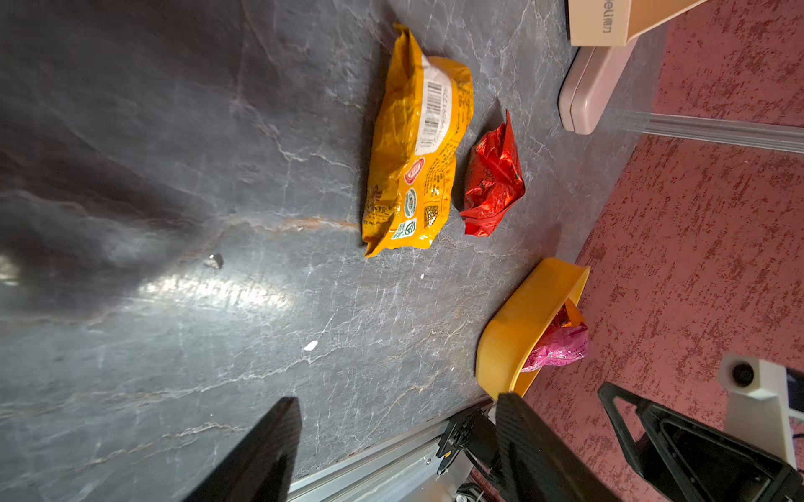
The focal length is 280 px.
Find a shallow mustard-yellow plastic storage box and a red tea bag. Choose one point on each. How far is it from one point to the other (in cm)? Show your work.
Shallow mustard-yellow plastic storage box: at (554, 283), depth ≈ 41.8 cm
Red tea bag: at (495, 185), depth ≈ 19.8 cm
Offset in the image plane ≈ 18.6 cm
Depth offset = 41.8 − 19.8 = 22.0 cm
Total distance = √(offset in the image plane² + depth offset²) = √(18.6² + 22.0²) = 28.8 cm
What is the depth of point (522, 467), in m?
0.080
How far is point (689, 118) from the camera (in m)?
0.681
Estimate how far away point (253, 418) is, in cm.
16.4
